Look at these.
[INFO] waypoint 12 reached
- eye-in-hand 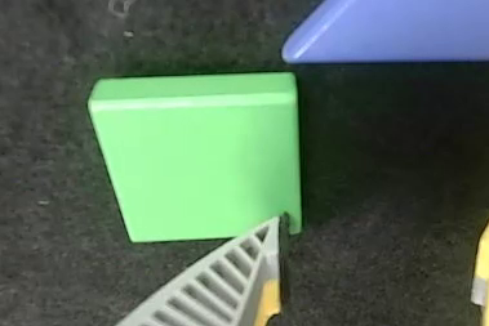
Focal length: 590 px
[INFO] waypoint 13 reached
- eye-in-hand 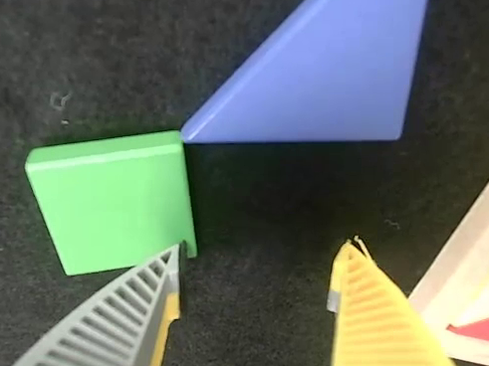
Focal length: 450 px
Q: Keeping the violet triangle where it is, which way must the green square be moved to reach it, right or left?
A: right
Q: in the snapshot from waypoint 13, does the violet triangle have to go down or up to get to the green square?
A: down
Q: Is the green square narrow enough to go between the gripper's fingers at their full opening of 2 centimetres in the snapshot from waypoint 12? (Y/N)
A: N
